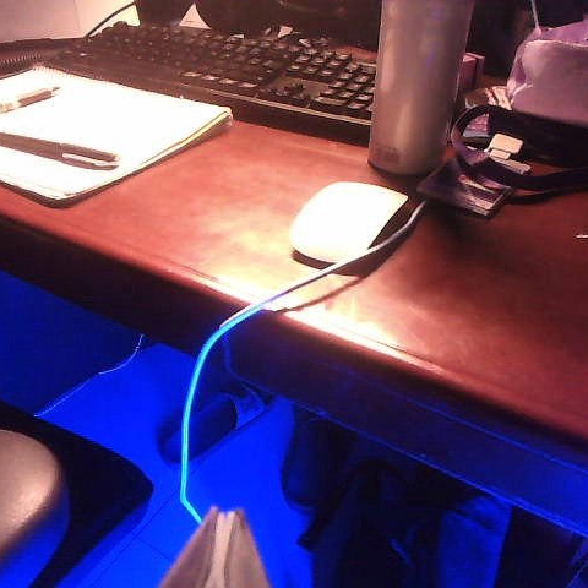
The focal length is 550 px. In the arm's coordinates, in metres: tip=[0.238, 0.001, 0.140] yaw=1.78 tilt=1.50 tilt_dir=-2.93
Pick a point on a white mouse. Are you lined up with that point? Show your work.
White mouse: at (341, 221)
Spot straight below the gripper: below the picture
Offset right in the picture ≈ 0.045 m
Offset up in the picture ≈ 0.290 m
Picture right, in the arm's axes = (cos(yaw), sin(yaw)) = (cos(1.78), sin(1.78)) = (-0.208, 0.978)
Picture up, in the arm's axes = (-sin(yaw), cos(yaw)) = (-0.978, -0.208)
Move = offset right × picture right + offset up × picture up = 0.045 × (-0.208, 0.978) + 0.290 × (-0.978, -0.208) = (-0.293, -0.016) m
Goal = tip + move = (0.238, 0.001) + (-0.293, -0.016) = (-0.055, -0.015) m
Length of the move = √((-0.293)² + (-0.016)²) = 0.293 m
Lined up (within 0.02 m)? 0.293 ≥ 0.02, so no
